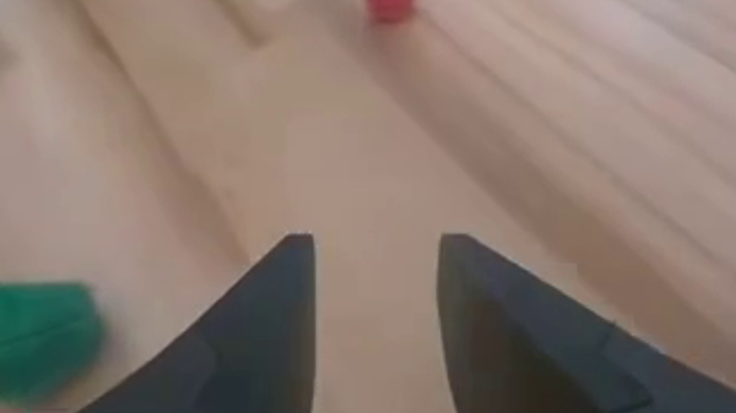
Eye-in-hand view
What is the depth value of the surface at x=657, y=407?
63 mm
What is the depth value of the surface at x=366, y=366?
309 mm
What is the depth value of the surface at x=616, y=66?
390 mm
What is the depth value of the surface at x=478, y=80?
395 mm
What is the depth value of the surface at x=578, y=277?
322 mm
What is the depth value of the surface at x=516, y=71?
396 mm
